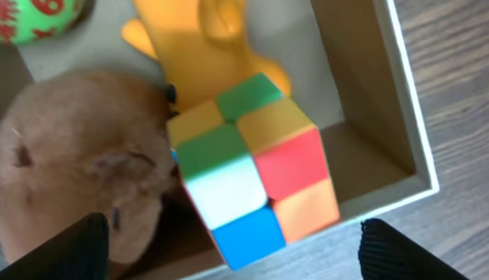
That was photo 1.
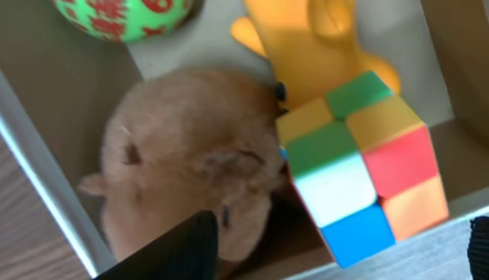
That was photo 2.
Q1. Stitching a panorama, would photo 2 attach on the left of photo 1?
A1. yes

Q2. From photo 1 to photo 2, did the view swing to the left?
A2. yes

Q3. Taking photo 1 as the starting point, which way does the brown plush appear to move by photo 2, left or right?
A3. right

